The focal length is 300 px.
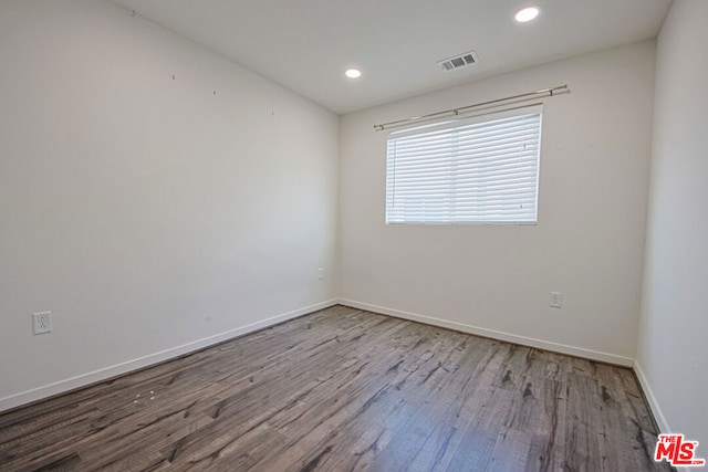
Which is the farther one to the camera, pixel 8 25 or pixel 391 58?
pixel 391 58

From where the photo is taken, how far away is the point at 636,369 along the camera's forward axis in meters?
2.24

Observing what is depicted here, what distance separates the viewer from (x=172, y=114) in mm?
2348

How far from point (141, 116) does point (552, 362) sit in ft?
12.2

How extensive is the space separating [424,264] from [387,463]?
2235 mm

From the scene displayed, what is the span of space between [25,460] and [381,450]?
1.63 metres

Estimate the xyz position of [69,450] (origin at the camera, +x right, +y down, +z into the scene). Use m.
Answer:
(-1.36, 1.03, 1.42)

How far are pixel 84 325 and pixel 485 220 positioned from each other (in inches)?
131

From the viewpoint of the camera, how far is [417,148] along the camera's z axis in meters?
3.44

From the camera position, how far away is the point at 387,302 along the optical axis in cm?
371

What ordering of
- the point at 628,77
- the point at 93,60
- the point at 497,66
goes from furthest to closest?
the point at 497,66, the point at 628,77, the point at 93,60

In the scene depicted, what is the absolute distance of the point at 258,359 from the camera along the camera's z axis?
243cm

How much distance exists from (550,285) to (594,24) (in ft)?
6.59

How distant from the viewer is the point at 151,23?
7.24ft

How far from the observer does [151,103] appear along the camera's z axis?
223 centimetres

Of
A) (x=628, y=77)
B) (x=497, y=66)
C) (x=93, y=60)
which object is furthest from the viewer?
(x=497, y=66)

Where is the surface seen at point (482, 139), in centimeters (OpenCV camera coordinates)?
(129, -96, 298)

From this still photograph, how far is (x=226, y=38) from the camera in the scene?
239 centimetres

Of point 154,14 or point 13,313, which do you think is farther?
point 154,14

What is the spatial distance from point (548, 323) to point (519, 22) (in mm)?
2432

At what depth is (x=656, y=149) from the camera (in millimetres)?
2100

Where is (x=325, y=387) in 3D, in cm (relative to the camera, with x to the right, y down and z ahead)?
(-19, 103, 203)
